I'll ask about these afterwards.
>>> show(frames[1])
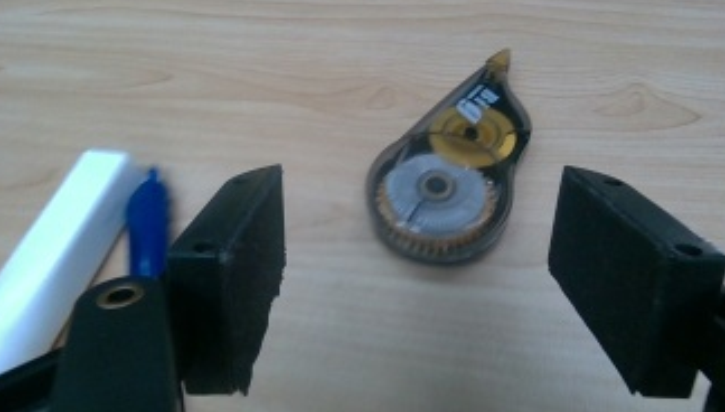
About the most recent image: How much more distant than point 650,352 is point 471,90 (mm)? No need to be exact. Approximately 110 mm.
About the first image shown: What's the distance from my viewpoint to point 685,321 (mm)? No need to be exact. 69 mm or so.
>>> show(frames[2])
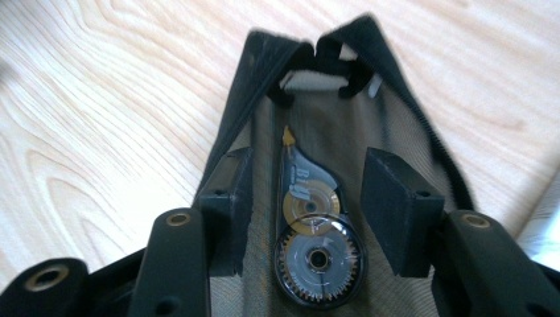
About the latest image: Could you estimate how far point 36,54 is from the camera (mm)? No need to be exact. Maybe 223 mm.
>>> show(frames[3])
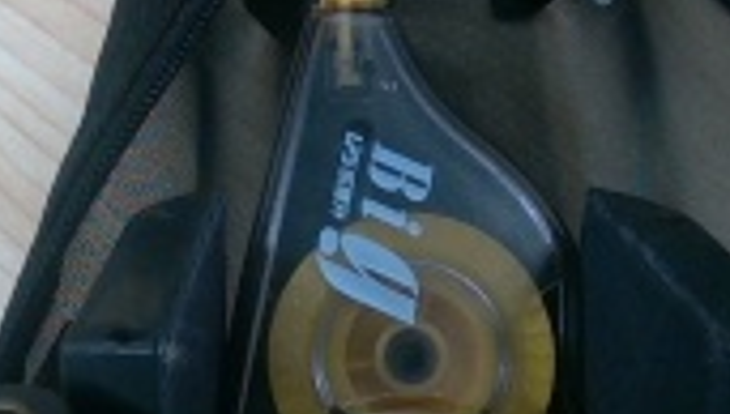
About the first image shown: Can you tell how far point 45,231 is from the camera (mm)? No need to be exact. Roughly 162 mm from the viewpoint.
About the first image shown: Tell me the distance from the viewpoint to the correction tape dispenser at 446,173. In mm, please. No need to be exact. The correction tape dispenser at 446,173 sits about 163 mm away.
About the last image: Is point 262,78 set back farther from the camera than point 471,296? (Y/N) Y
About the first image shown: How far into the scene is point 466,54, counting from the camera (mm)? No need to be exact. Roughly 217 mm.
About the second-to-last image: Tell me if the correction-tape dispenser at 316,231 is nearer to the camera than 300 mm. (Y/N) Y
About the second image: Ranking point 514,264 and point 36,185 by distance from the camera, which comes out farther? Point 36,185 is further.
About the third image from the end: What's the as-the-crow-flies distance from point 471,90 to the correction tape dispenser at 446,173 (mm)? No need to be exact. 39 mm or so.
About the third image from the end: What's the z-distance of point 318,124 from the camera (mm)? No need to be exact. Close to 204 mm.
